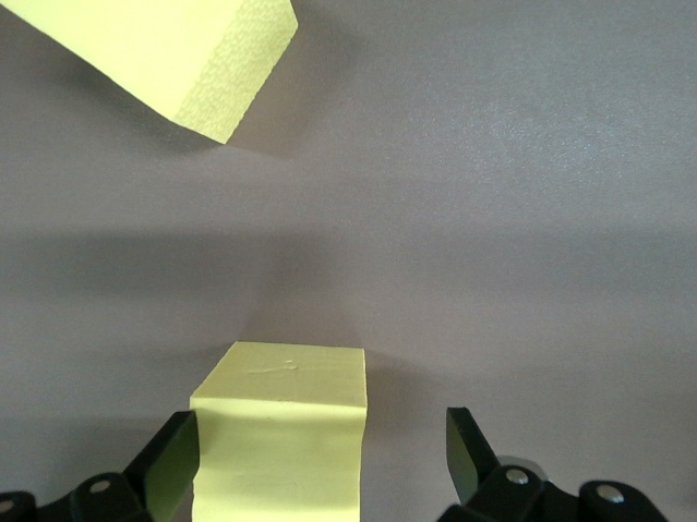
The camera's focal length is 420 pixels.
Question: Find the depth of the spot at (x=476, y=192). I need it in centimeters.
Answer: approx. 19.0 centimeters

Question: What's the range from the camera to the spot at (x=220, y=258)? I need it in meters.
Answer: approx. 0.196 meters

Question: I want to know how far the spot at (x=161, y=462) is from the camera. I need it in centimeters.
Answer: approx. 12.0 centimeters

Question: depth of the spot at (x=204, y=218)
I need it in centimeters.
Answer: approx. 19.4 centimeters

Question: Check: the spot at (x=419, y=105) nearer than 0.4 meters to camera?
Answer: yes

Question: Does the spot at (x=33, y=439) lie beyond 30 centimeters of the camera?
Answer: no

